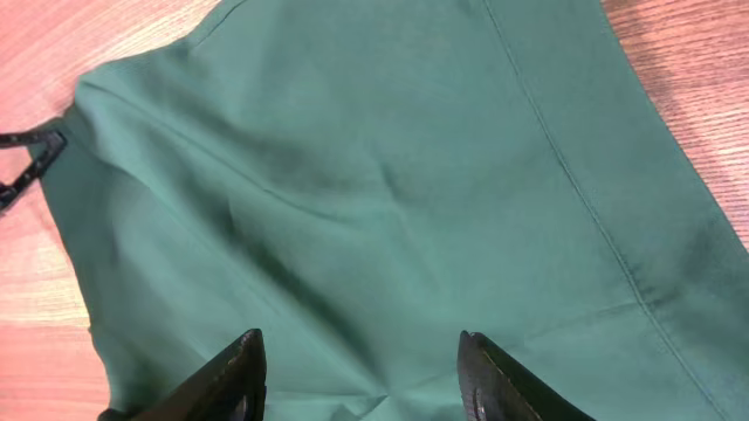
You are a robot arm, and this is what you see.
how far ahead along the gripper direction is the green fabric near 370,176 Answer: 14.2 cm
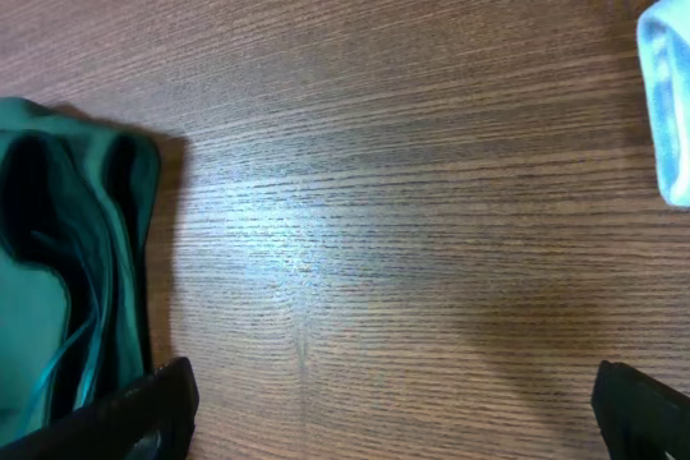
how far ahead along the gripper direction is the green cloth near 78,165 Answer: 10.0 cm
